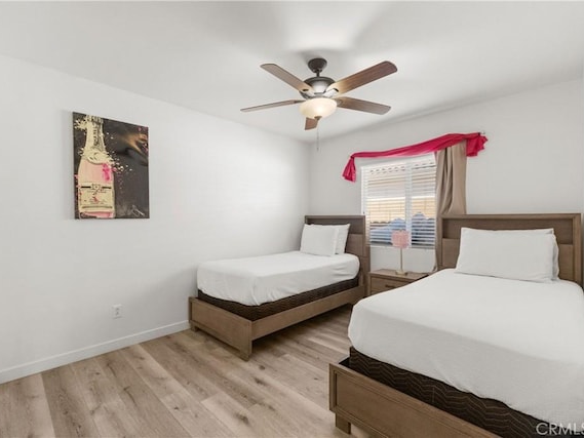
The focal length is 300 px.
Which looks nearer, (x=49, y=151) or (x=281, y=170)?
(x=49, y=151)

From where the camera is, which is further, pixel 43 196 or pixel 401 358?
pixel 43 196

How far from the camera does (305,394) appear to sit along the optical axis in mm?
2064

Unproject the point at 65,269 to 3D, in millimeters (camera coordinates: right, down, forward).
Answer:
(-1916, 424, 2443)

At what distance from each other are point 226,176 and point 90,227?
61.7 inches

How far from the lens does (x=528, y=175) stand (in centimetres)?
297

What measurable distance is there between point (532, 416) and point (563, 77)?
9.58 ft

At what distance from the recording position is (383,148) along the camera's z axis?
13.2ft

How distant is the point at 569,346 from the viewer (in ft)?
3.99

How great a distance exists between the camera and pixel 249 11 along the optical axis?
1786 millimetres

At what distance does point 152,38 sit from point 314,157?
3.17 meters

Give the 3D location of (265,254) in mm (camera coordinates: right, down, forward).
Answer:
(-380, 503, 4165)

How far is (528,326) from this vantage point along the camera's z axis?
1392mm

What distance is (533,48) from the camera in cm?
225

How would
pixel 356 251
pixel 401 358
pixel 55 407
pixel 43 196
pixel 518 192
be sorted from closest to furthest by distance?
pixel 401 358 → pixel 55 407 → pixel 43 196 → pixel 518 192 → pixel 356 251

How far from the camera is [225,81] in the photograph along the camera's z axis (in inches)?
105

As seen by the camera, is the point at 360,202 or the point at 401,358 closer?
the point at 401,358

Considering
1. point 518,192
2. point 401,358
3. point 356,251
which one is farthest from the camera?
point 356,251

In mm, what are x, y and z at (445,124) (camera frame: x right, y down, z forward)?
(1760, -1084, 3486)

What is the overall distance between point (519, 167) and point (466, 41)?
60.3 inches

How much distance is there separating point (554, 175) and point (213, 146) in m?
3.46

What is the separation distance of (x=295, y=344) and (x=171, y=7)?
9.25 ft

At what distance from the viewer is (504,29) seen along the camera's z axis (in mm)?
2018
